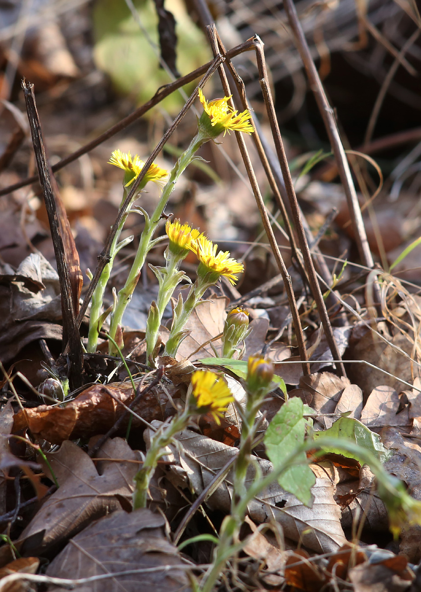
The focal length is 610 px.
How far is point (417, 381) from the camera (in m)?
0.292
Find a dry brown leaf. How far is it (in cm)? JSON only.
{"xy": [267, 502], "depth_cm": 22.3}
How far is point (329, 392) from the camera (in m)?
0.278
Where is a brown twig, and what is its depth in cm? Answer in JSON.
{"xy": [265, 216], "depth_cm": 25.9}
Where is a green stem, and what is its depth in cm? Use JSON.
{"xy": [150, 231], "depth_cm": 25.2}
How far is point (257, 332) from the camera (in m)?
0.306
